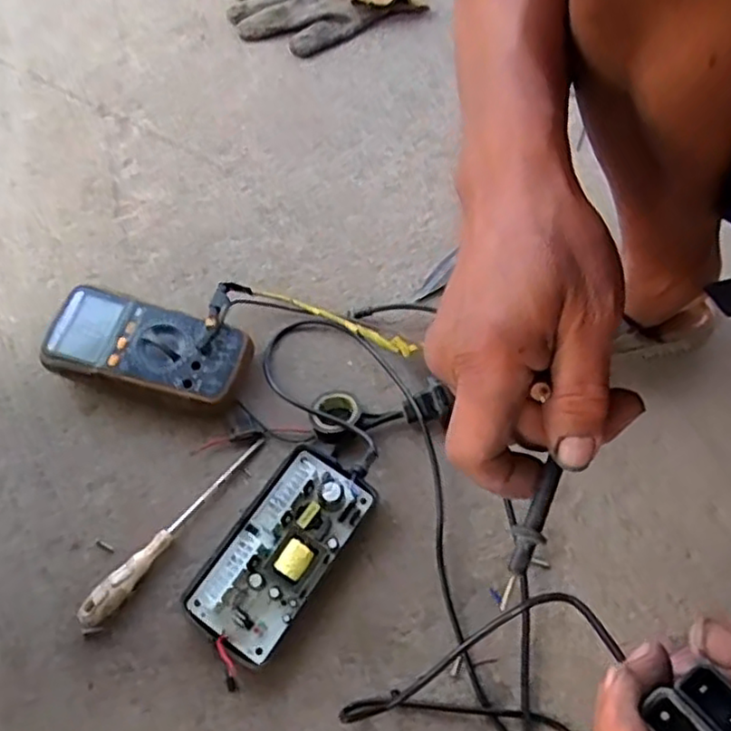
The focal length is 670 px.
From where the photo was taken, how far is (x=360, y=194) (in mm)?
740

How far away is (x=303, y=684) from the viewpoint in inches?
20.90

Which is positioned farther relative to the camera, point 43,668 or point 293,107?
point 293,107

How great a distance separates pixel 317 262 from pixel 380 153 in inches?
6.19

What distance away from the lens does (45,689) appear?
0.540 meters

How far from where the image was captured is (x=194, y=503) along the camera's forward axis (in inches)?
23.41

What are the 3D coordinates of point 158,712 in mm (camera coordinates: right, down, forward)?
(-161, 270, 525)

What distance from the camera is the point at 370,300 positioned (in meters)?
0.677

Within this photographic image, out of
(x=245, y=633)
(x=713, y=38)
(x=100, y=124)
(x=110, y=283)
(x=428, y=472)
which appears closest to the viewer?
(x=713, y=38)

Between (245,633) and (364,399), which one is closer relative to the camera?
(245,633)

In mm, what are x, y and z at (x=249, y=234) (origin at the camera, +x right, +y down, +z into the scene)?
(-126, -143, 728)

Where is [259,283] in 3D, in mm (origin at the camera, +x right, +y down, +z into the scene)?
(-110, -86, 697)

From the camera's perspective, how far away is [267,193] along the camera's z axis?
0.742 metres

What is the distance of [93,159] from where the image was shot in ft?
2.513

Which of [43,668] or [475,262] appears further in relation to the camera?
[43,668]

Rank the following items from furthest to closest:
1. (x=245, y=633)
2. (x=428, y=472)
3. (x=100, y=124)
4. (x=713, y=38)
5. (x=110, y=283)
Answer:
(x=100, y=124) → (x=110, y=283) → (x=428, y=472) → (x=245, y=633) → (x=713, y=38)

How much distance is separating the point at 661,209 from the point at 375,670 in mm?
397

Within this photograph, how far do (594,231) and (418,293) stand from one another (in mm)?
400

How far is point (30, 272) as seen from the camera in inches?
28.03

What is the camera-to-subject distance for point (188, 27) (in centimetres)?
84.0

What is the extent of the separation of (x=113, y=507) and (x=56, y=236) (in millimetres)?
316

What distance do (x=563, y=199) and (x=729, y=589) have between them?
420 millimetres

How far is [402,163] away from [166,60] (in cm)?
32.6
